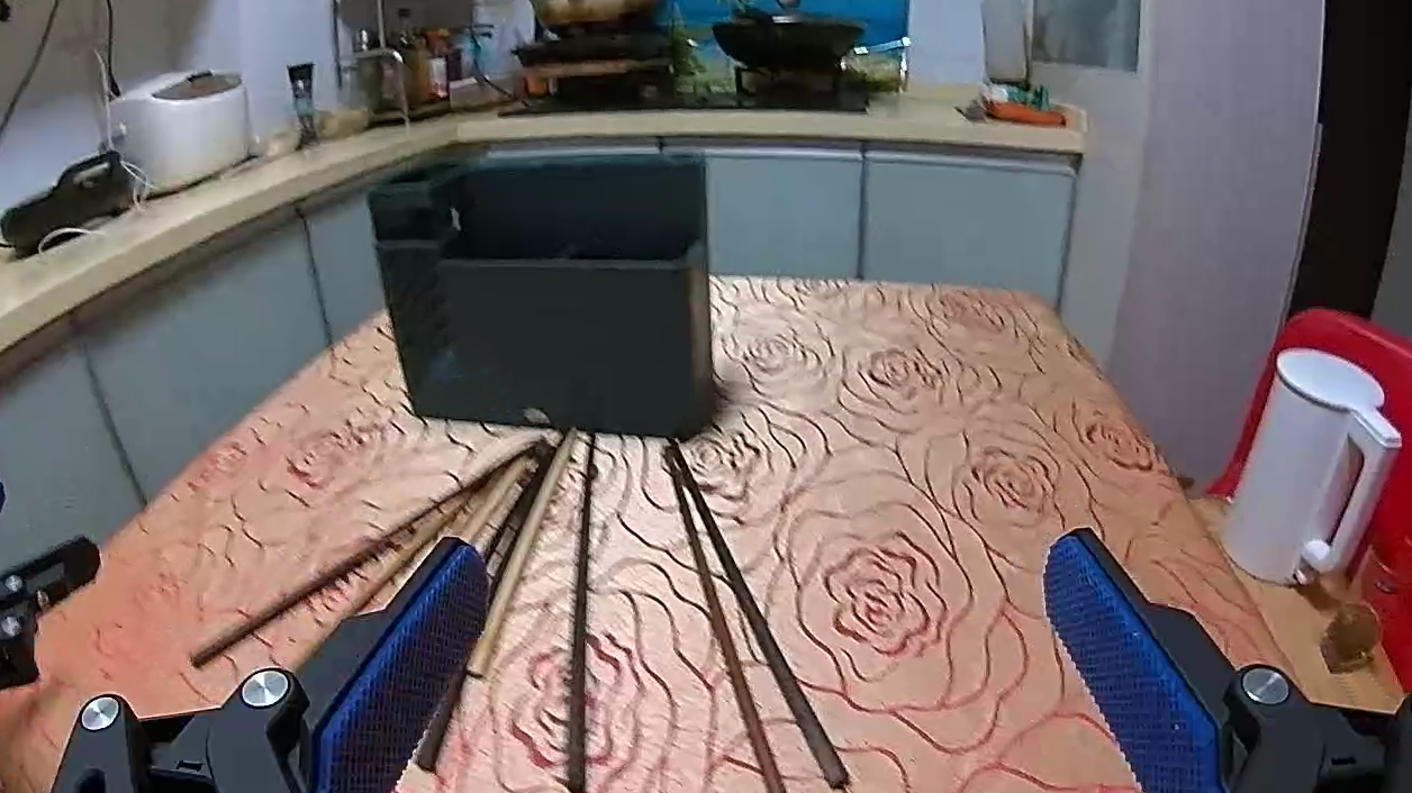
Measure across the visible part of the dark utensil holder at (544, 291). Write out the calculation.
Real span ≈ 16.4 cm
Edge pixels: (538, 160), (544, 423)
Apparent span = √((544 − 538)² + (423 − 160)²) = 263 px
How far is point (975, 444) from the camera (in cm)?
41.3
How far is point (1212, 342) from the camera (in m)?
0.920
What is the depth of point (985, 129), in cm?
110.8
